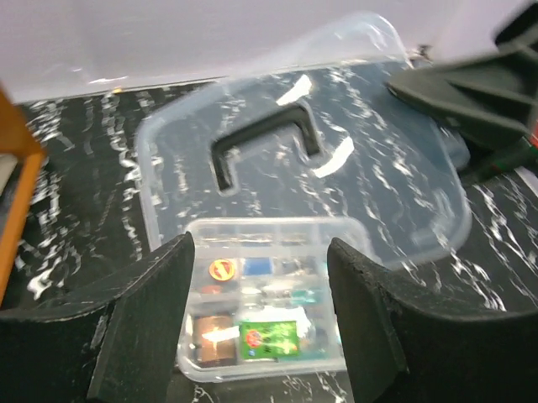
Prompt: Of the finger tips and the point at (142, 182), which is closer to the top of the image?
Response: the point at (142, 182)

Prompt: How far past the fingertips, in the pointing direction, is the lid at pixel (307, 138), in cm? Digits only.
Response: 8.6

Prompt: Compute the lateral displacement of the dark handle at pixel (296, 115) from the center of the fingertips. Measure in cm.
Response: right by 2.2

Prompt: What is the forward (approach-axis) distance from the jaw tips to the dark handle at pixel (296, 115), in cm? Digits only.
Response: 9.8

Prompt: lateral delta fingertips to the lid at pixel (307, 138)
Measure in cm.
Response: right by 2.9

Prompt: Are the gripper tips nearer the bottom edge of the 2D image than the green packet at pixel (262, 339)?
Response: no

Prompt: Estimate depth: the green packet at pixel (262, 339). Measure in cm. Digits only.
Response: 30.8

